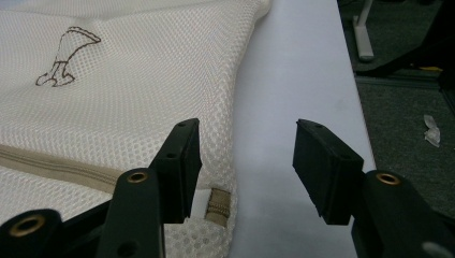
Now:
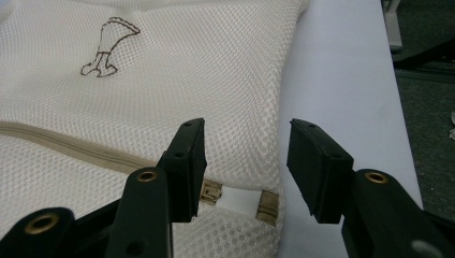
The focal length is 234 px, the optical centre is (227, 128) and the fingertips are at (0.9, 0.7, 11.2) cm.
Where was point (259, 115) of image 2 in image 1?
[209, 111]
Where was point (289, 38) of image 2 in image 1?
[243, 35]
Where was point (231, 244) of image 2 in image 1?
[174, 249]
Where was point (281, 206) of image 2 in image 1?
[233, 205]
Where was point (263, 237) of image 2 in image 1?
[210, 238]
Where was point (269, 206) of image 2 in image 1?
[219, 205]
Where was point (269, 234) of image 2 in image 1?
[218, 236]
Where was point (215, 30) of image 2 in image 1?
[174, 35]
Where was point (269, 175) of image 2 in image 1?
[219, 172]
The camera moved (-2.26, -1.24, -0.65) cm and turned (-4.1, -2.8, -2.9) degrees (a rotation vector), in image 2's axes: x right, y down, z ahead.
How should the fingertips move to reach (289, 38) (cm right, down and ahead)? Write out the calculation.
Match in image 1: (243, 35)
Lens distortion: small
Corrected for the turn = (243, 35) rotated by (4.1, 2.8, 2.9) degrees = (261, 16)
Shift in x = 261 - 289 = -28 px
Pixels from centre = 261 - 227 = 34 px
Depth = (focal length * move right - pixels from centre * move ahead) / shift = (234 * (-2.26) - 34 * (-0.65)) / (-28) = (-528.84 - (-22.1)) / (-28) = -506.74 / (-28) = 18.1 cm
Right of the camera = (x - centre x) * depth / focal length = (289 - 227) * 18.1 / 234 = 4.8 cm
Down from the camera = (y - centre y) * depth / focal length = (38 - 128) * 18.1 / 234 = -7.0 cm
Offset = (right, down, depth) - fingertips = (4.8, -7.0, 18.1) - (0.9, 0.7, 11.2) = (3.9, -7.7, 6.9) cm
Between the fingers? no
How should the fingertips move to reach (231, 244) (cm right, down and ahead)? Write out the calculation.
Match in image 1: (174, 249)
Lens distortion: small
Corrected for the turn = (174, 249) rotated by (4.1, 2.8, 2.9) degrees = (182, 225)
Shift in x = 182 - 231 = -49 px
Pixels from centre = 182 - 227 = -45 px
Depth = (focal length * move right - pixels from centre * move ahead) / shift = (234 * (-2.26) - (-45) * (-0.65)) / (-49) = (-528.84 - 29.25) / (-49) = -558.09 / (-49) = 11.4 cm
Right of the camera = (x - centre x) * depth / focal length = (231 - 227) * 11.4 / 234 = 0.2 cm
Down from the camera = (y - centre y) * depth / focal length = (244 - 128) * 11.4 / 234 = 5.7 cm
Offset = (right, down, depth) - fingertips = (0.2, 5.7, 11.4) - (0.9, 0.7, 11.2) = (-0.7, 5.0, 0.2) cm
Between the fingers? no
